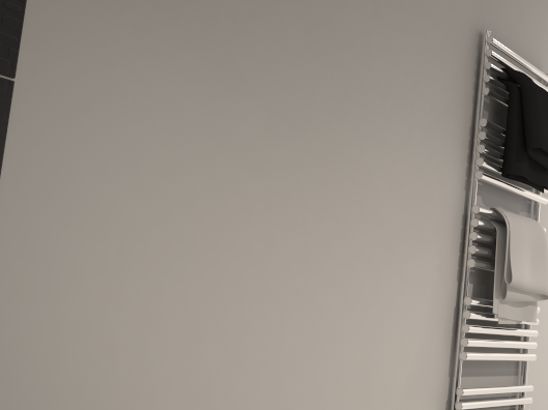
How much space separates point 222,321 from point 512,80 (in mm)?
1263

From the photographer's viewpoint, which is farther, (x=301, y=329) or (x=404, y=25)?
(x=404, y=25)

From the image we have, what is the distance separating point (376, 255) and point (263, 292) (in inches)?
15.9

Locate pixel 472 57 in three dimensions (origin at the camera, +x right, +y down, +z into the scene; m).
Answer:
(0.52, -0.39, 2.38)

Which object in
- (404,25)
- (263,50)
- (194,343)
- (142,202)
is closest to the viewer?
(142,202)

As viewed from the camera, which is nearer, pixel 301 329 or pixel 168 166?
pixel 168 166

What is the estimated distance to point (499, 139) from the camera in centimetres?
253

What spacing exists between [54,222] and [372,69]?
0.91m

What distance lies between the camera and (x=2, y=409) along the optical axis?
1.27 m

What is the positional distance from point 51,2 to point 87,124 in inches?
7.2

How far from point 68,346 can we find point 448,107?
4.15 feet

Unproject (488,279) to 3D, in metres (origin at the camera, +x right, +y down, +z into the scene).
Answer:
(0.59, 0.20, 2.50)

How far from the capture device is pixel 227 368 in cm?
163

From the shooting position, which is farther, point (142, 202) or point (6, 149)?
point (142, 202)

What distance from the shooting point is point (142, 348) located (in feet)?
4.82

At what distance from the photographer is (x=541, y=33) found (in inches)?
108

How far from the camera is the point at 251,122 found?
1.67 m

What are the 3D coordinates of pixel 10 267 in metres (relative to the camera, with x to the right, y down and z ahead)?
(-0.36, 0.08, 1.27)

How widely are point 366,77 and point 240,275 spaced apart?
573 mm

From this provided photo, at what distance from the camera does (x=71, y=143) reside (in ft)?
4.41

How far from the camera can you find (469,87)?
237cm

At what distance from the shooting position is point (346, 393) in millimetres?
1945

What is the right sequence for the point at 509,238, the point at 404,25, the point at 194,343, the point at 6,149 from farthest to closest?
the point at 509,238, the point at 404,25, the point at 194,343, the point at 6,149
